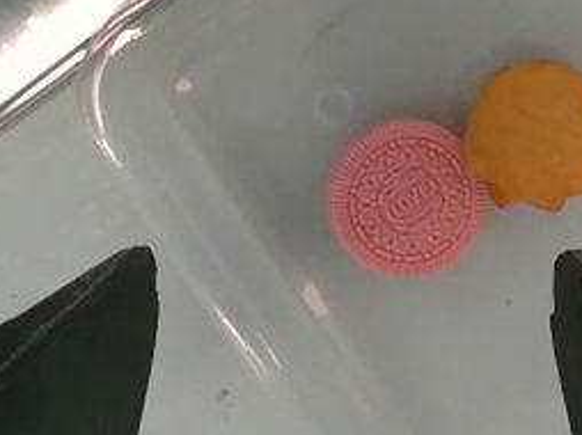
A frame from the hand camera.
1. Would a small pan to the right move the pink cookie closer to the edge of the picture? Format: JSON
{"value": "no"}
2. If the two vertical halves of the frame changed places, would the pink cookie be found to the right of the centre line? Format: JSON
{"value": "no"}
